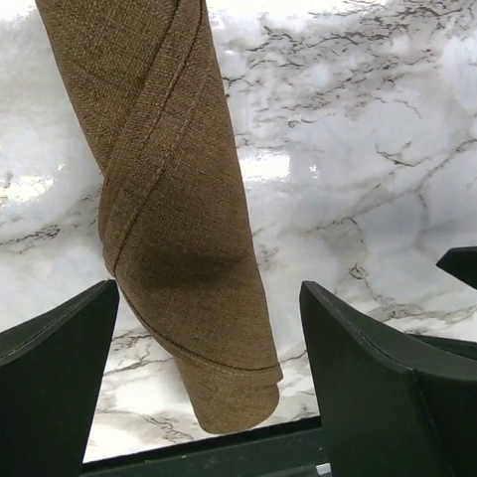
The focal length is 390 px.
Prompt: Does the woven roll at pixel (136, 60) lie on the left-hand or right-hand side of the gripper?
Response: left

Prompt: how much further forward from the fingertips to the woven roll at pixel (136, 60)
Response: 4.5 cm

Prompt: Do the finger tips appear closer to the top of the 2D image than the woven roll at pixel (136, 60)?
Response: no

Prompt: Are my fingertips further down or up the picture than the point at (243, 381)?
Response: up

